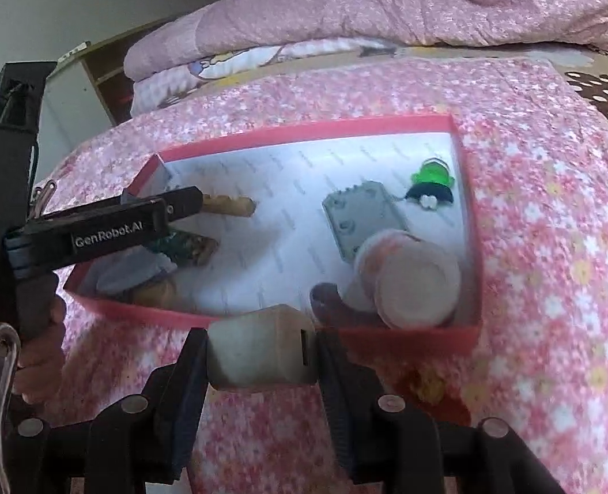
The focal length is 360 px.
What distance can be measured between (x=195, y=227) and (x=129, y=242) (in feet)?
0.41

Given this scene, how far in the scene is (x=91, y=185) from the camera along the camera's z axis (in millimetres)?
399

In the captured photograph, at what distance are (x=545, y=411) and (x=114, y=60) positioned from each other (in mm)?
1788

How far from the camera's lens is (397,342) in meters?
0.16

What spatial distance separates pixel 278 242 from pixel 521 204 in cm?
16.8

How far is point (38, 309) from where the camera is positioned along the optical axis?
0.486 feet

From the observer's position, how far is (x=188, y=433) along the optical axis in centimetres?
7.8

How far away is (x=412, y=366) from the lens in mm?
166

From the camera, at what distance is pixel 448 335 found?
14.5cm

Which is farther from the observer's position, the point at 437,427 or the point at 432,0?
the point at 432,0

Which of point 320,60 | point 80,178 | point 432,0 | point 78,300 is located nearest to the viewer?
point 78,300

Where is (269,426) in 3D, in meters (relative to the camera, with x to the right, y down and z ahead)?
(-0.016, 0.093, 0.165)

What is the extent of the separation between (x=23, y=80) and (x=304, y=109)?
1.143 feet

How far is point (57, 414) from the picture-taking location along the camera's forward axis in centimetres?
19.4

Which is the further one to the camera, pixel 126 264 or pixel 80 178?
pixel 80 178

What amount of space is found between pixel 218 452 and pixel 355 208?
0.17 meters

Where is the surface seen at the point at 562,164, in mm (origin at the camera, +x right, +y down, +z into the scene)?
(180, -55, 192)

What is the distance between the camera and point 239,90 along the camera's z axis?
53.2 centimetres

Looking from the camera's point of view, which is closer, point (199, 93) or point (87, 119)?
point (199, 93)

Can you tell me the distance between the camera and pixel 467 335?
144mm

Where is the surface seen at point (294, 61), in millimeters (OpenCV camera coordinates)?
(-13, -418, 723)

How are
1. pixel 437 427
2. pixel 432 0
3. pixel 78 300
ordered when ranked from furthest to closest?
pixel 432 0
pixel 78 300
pixel 437 427

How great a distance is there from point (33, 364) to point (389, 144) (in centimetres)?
29.4
